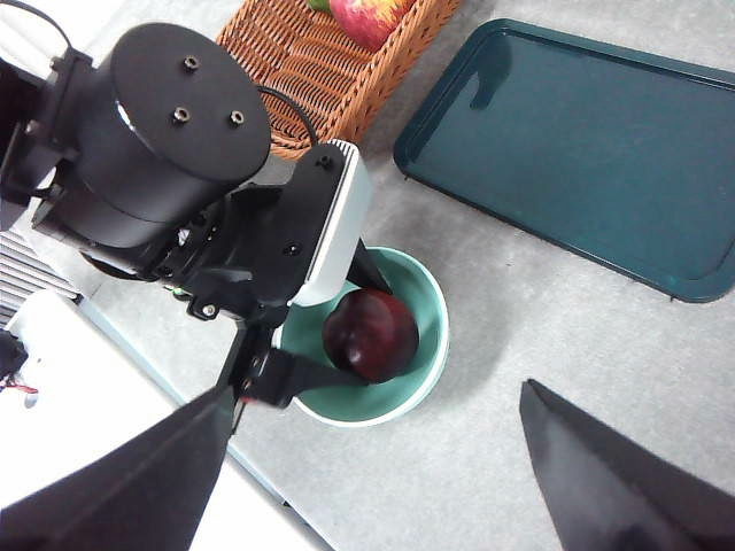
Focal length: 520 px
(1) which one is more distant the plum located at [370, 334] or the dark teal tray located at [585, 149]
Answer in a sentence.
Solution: In this photo, of the plum located at [370, 334] and the dark teal tray located at [585, 149], the more distant one is the dark teal tray.
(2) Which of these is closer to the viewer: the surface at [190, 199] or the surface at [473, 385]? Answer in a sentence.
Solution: Of the surface at [190, 199] and the surface at [473, 385], nearest the camera position is the surface at [190, 199].
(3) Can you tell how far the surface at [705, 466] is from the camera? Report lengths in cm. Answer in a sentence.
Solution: The camera sees the surface at [705, 466] at a depth of 28.6 cm.
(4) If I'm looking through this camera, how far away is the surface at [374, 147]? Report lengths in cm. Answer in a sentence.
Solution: The camera depth at the surface at [374, 147] is 45.8 cm.
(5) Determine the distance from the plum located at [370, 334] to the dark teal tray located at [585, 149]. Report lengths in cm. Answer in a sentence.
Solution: Measured point to point, the plum located at [370, 334] and the dark teal tray located at [585, 149] are 21.4 cm apart.
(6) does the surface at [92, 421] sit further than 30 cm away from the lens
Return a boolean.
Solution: true
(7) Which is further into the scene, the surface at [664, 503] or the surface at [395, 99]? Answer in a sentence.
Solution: Of the surface at [664, 503] and the surface at [395, 99], the one with the larger depth is the surface at [395, 99].
